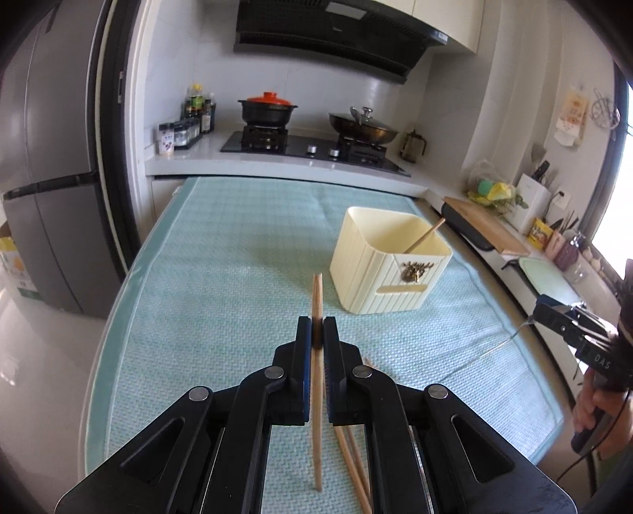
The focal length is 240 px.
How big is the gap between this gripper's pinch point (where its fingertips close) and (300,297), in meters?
0.258

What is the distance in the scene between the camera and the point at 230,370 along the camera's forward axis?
0.266 metres

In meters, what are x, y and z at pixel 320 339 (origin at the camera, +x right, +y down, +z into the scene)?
(0.003, 0.037, 0.114)

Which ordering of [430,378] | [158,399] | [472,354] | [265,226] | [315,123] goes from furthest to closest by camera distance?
[315,123] > [265,226] > [472,354] > [430,378] > [158,399]

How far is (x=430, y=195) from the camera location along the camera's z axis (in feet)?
2.730

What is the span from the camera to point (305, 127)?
3.800 feet

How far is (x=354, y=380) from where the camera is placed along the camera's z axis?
0.071m

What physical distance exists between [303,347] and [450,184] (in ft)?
3.886

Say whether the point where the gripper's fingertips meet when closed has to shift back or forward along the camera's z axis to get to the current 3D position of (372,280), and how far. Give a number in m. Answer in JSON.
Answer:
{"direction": "forward", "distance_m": 0.199}

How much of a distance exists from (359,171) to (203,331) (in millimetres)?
719

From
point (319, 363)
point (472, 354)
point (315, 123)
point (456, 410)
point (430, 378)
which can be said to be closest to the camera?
point (456, 410)

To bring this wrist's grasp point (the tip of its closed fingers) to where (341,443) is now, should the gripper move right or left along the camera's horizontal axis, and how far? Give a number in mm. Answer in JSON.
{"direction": "right", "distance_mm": 30}

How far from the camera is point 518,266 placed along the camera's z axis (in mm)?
481

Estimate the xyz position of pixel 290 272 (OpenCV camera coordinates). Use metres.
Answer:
(-0.042, 0.018, 0.425)

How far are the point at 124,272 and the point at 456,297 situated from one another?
1119mm

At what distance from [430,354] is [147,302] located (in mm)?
448

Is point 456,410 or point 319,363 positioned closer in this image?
point 456,410

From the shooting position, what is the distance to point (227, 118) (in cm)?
103.6

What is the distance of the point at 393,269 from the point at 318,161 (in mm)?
611

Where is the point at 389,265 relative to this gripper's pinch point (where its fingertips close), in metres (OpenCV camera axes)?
(0.099, -0.031, 0.183)

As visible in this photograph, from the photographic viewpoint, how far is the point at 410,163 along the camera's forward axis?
1.160m

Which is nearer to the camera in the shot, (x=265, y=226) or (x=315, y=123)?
(x=265, y=226)

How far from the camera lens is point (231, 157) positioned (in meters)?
0.700

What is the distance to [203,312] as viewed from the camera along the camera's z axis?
322 mm

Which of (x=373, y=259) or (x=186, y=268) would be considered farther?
(x=186, y=268)

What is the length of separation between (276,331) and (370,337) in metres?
0.139

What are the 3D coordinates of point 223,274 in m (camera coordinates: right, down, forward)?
(-0.151, 0.021, 0.386)
